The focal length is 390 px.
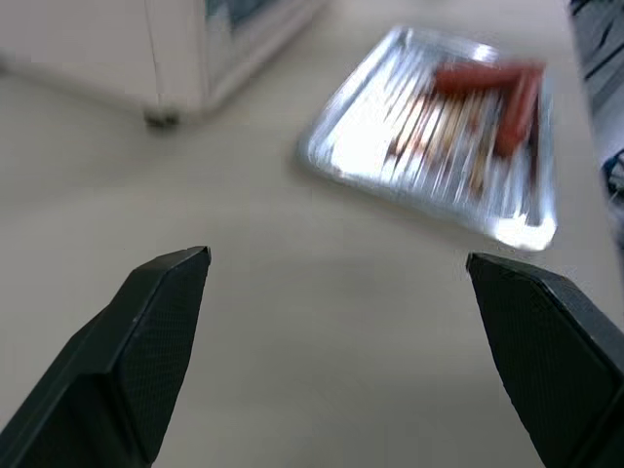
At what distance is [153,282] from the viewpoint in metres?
0.070

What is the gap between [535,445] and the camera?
0.232ft

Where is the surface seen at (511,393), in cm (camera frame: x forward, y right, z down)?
(7.8, 4.1, 3.3)

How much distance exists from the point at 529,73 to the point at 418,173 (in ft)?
0.546

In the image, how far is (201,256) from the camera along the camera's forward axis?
94 mm

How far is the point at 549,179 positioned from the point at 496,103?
88 millimetres

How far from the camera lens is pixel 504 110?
29.0 centimetres

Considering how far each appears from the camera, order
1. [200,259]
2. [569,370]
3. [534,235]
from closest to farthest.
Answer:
1. [569,370]
2. [200,259]
3. [534,235]

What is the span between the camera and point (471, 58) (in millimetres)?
341

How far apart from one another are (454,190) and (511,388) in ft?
0.551

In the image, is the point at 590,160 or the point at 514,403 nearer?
the point at 514,403

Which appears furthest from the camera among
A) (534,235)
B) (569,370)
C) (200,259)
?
(534,235)

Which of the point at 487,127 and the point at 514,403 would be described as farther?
the point at 487,127

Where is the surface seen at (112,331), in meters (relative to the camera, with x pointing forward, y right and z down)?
(0.060, -0.031, 0.015)

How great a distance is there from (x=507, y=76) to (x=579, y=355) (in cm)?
31.4

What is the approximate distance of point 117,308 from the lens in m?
0.064

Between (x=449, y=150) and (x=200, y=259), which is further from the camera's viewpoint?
(x=449, y=150)

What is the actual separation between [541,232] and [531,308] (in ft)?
0.544

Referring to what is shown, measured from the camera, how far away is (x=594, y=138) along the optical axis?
27.7 centimetres

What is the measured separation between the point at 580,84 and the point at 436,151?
0.180 meters

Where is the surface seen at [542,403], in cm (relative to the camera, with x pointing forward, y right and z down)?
(6.9, 4.2, 3.0)

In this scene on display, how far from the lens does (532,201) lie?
23.0cm

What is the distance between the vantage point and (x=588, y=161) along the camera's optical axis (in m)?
0.260
